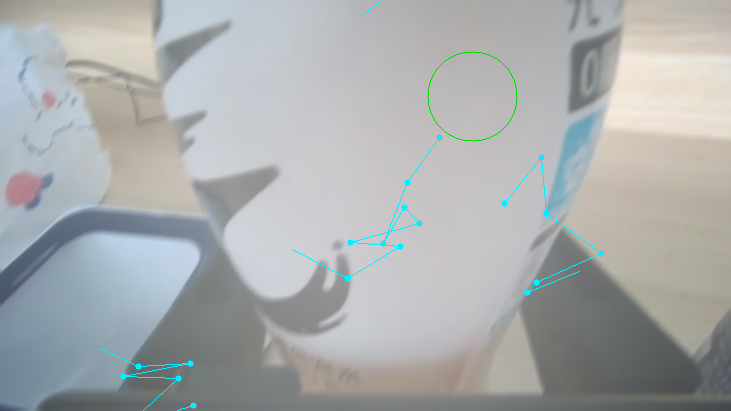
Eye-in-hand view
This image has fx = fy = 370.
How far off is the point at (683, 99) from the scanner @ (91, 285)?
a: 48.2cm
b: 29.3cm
a

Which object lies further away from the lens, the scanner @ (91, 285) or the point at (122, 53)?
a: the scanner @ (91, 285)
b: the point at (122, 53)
b

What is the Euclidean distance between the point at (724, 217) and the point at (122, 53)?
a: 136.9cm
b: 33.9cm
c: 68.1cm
c

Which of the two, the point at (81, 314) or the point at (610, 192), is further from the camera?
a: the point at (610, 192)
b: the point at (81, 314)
a

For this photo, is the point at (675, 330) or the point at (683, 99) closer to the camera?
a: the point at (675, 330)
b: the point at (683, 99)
a

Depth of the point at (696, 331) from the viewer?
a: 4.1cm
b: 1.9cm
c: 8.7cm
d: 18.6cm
d

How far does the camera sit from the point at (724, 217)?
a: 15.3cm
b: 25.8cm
b

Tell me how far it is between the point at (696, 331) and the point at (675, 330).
1.0cm

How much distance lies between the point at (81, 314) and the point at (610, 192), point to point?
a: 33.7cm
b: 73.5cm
a

